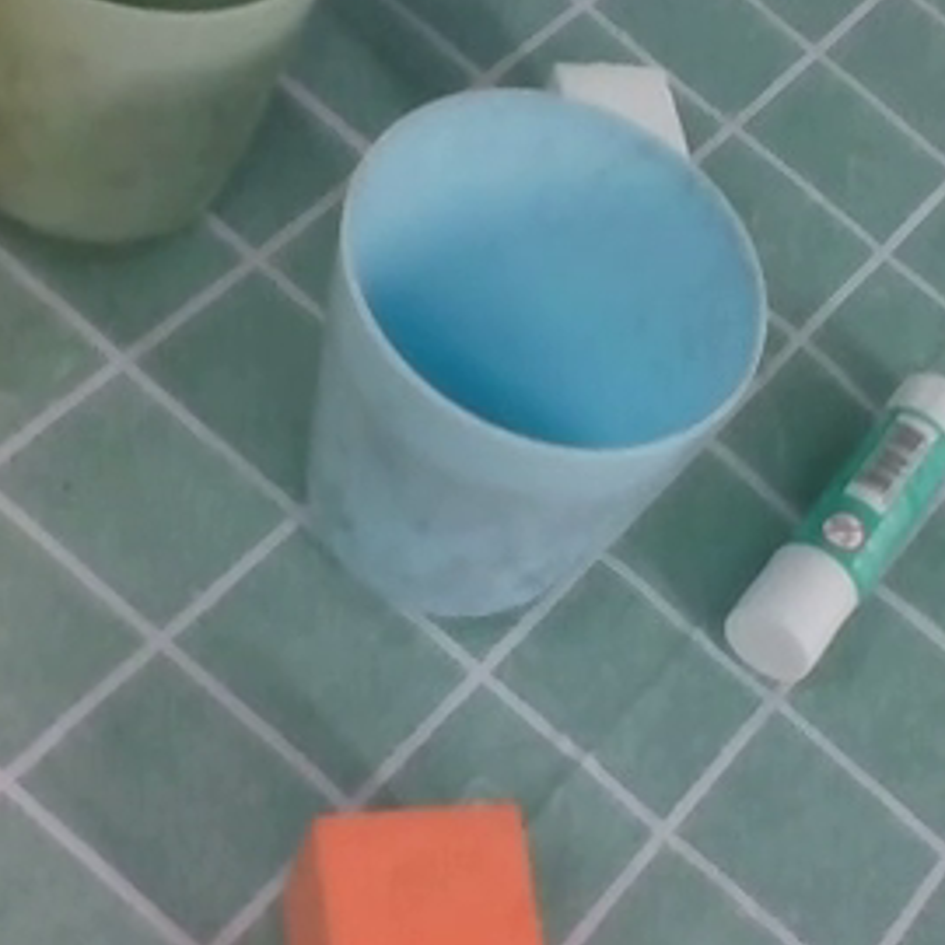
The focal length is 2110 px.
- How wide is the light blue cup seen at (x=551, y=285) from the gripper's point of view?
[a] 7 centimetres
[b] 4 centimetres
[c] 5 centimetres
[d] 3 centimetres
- a
